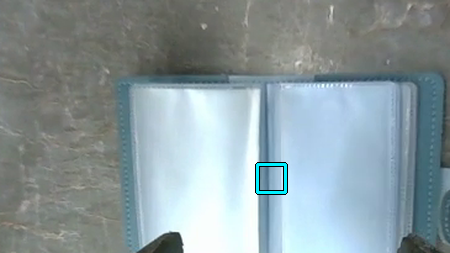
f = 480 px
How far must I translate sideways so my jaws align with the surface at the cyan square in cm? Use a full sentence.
The left/right displacement of the surface at the cyan square relative to the tool tip is 0.8 cm left.
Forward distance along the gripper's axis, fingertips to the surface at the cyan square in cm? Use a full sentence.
To be level with the surface at the cyan square, the gripper must still advance 7.0 cm.
